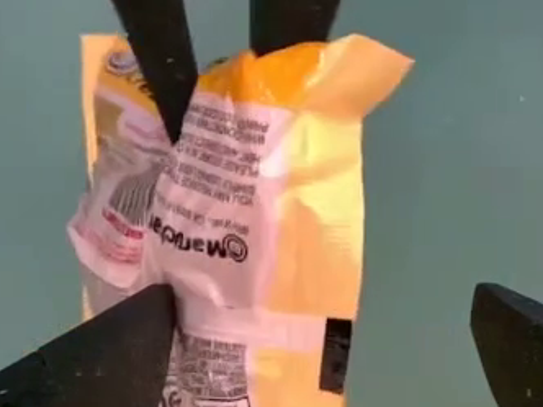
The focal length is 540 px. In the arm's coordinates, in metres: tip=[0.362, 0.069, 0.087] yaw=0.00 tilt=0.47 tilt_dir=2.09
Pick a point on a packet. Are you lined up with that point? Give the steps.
Packet: pixel (257, 214)
Spot straight below the gripper: (335, 317)
Error right in the picture ≈ -0.011 m
Error up in the picture ≈ 0.020 m
Picture right, in the arm's axes = (cos(yaw), sin(yaw)) = (cos(0.00), sin(0.00)) = (1.000, 0.000)
Picture up, in the arm's axes = (-sin(yaw), cos(yaw)) = (0.000, 1.000)
Move = error right · picture right + error up · picture up = -0.011 · (1.000, 0.000) + 0.020 · (0.000, 1.000) = (-0.011, 0.020) m
Target = tip + move = (0.362, 0.069) + (-0.011, 0.020) = (0.351, 0.089) m
Distance to move = √((-0.011)² + 0.020²) = 0.023 m
Lined up (within 0.02 m)? 0.023 ≥ 0.02, so no
